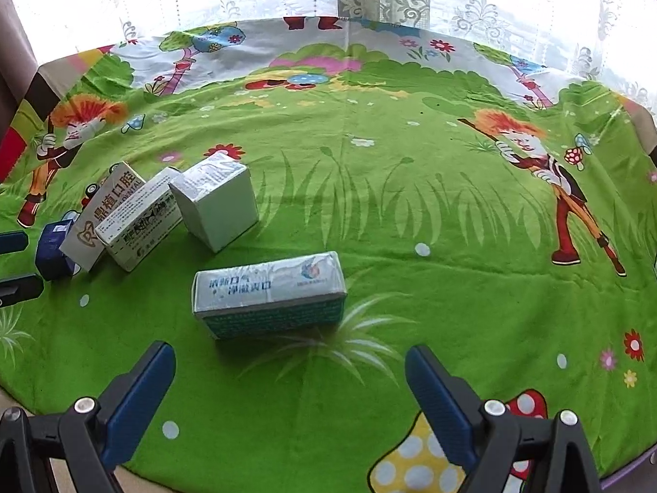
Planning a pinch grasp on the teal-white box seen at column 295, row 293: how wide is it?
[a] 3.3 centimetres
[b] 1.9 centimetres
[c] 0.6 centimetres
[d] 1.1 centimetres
a
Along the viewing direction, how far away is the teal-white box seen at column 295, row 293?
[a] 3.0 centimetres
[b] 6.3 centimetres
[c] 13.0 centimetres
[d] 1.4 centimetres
c
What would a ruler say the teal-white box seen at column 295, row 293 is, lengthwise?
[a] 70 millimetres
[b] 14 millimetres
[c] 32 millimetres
a
